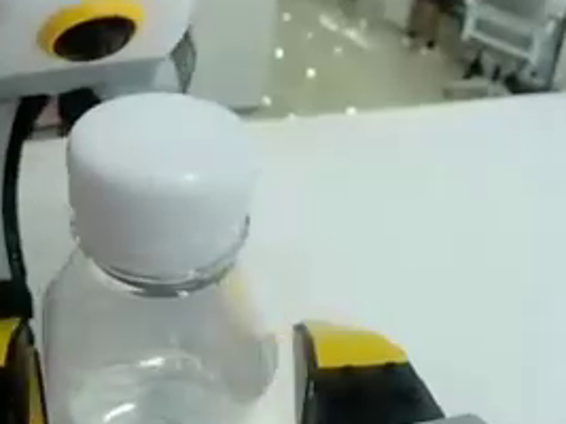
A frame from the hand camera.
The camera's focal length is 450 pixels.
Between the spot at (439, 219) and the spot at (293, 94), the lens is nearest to the spot at (439, 219).
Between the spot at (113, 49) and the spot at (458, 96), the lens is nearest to the spot at (113, 49).
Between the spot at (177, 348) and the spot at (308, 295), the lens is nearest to the spot at (177, 348).
